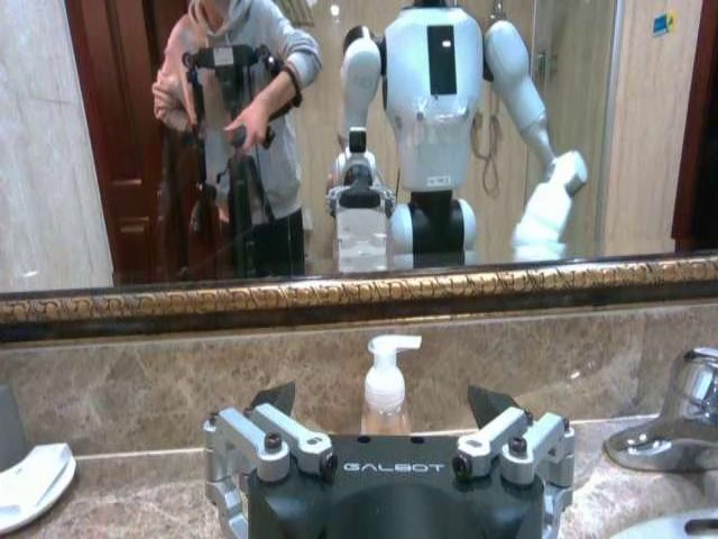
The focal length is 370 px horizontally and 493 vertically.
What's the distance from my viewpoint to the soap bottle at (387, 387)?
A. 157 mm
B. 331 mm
B
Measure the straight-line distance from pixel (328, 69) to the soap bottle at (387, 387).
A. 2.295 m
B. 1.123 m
A
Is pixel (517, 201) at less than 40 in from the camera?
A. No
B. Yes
A
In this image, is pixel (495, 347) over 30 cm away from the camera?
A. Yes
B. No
A
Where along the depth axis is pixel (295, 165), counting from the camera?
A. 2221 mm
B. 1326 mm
B
